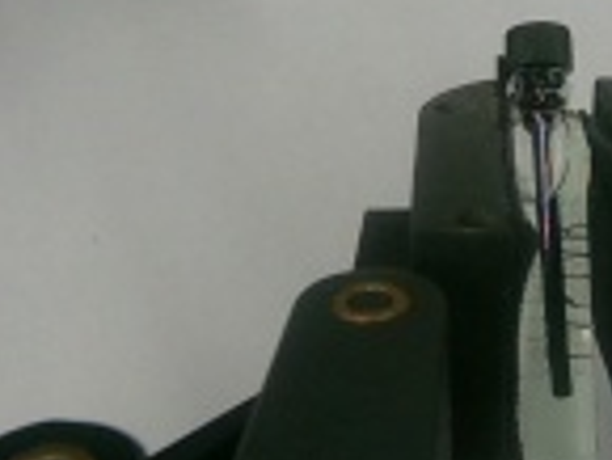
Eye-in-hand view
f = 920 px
The estimated depth of the point at (470, 449) from the camera is three inches.
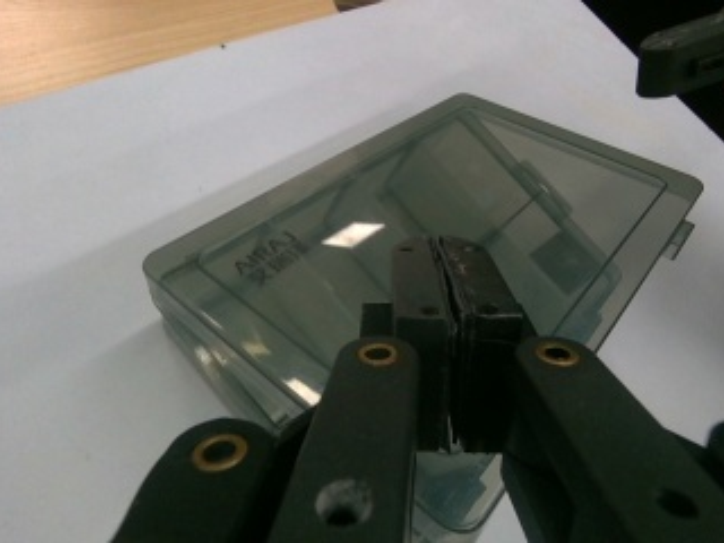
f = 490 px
The estimated depth of the point at (607, 487) from the camera is two inches.
